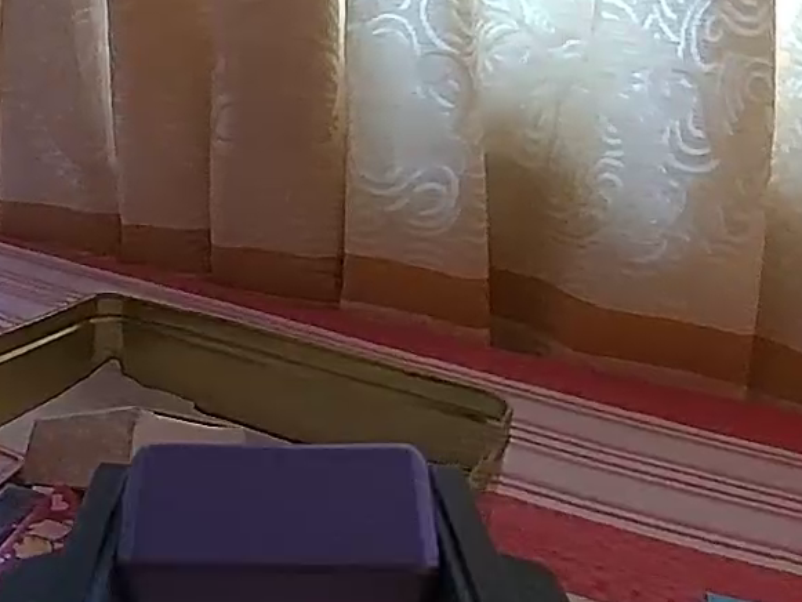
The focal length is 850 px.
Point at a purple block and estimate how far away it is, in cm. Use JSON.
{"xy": [274, 568], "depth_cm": 9.4}
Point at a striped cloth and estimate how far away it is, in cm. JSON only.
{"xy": [733, 499], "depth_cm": 33.4}
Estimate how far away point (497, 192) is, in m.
0.491
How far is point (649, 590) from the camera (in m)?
0.277
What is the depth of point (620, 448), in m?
0.381
